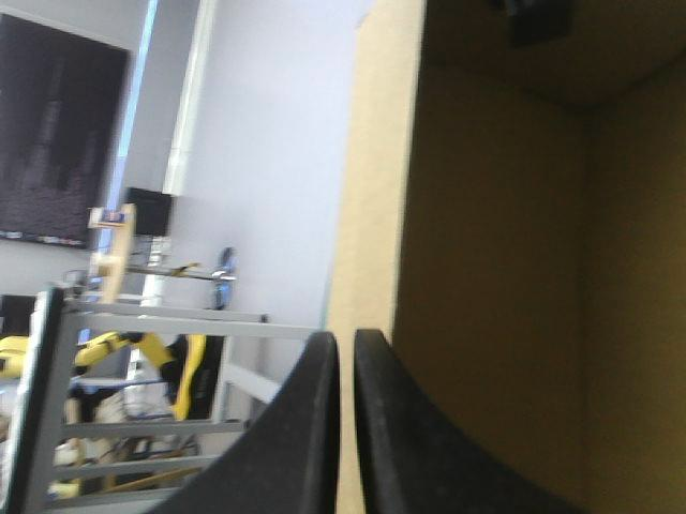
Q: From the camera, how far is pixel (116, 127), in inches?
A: Its depth is about 170.4 in.
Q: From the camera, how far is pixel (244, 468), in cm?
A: Close to 6.8 cm.
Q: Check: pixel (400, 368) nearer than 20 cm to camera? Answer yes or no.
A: Yes.
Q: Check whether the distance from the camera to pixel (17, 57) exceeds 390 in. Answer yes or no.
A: No.
